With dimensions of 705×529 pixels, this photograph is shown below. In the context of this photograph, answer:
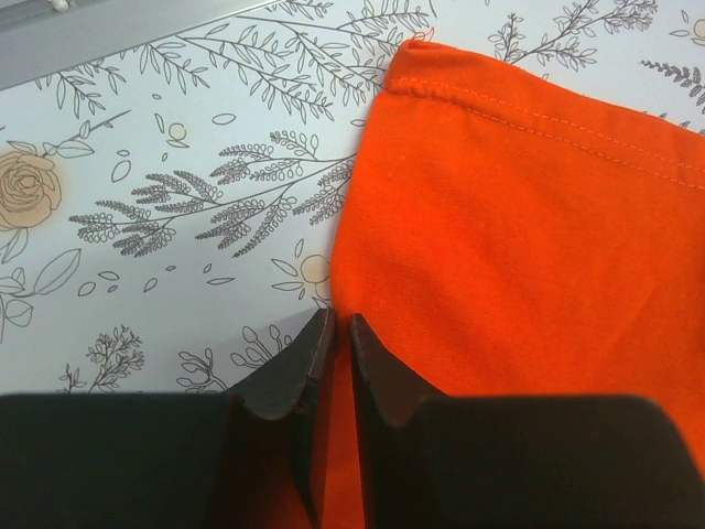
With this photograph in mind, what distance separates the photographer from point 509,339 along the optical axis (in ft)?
0.506

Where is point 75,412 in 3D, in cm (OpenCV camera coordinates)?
(-2.1, 1.1, 3.3)

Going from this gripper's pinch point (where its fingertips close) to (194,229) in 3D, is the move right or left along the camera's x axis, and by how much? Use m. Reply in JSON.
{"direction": "left", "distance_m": 0.050}

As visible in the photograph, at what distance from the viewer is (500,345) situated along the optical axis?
15.4 centimetres

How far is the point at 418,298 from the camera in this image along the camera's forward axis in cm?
15.1

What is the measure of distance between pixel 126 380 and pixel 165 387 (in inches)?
0.54

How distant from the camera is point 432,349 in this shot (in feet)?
0.501

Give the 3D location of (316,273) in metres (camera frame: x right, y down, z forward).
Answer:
(-0.010, 0.002, 0.153)

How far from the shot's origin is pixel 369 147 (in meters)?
0.151

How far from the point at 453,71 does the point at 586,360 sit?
11.5 centimetres

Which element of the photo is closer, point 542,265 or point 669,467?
point 669,467

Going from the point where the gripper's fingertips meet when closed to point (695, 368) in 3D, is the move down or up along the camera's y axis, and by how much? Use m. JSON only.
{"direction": "down", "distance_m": 0.019}

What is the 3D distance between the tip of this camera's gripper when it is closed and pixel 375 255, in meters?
0.026

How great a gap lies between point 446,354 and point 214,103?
12.0 cm

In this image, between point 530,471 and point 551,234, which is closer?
point 530,471

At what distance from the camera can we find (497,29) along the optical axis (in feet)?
0.515

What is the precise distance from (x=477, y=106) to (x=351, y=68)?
0.047 meters

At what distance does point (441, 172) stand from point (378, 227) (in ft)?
0.097

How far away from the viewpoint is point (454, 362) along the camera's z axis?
15.3 cm

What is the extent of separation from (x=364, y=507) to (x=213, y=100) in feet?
0.443

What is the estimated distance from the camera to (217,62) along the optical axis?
15.0cm

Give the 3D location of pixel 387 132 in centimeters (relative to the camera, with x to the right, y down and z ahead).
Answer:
(1.5, -4.8, 15.1)

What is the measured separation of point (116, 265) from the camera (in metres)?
0.147

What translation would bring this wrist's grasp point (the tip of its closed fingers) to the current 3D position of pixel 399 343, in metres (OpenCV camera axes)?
(0.021, 0.008, 0.002)

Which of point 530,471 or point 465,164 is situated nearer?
point 530,471
